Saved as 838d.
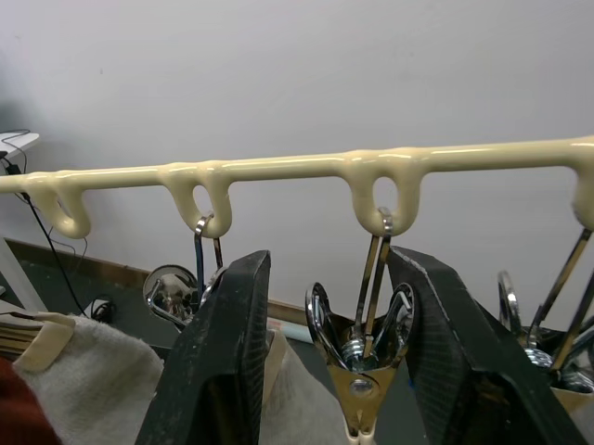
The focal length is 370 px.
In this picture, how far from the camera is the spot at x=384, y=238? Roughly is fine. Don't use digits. Ten centimetres.
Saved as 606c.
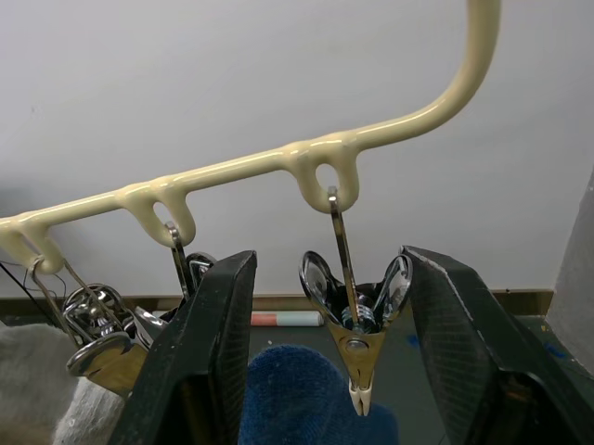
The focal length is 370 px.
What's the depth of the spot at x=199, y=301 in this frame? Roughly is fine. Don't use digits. Seven centimetres.
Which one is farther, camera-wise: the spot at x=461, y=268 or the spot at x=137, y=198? The spot at x=137, y=198.
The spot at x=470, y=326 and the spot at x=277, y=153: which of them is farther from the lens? The spot at x=277, y=153.
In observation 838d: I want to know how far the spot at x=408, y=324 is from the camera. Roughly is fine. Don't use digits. Eight centimetres.
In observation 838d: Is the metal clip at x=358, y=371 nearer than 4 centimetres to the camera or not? No.
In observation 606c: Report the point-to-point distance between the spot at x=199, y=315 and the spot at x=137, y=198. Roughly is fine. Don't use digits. Seven centimetres.
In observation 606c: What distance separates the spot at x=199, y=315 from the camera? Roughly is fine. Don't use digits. Seven centimetres.
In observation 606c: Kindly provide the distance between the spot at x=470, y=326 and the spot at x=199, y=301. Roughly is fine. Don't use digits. Five centimetres.
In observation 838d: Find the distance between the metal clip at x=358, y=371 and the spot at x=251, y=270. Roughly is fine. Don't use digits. Four centimetres.
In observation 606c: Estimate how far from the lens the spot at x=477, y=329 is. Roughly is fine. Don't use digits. Six centimetres.
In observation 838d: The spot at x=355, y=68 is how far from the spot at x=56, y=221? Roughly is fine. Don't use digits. Sixty-eight centimetres.
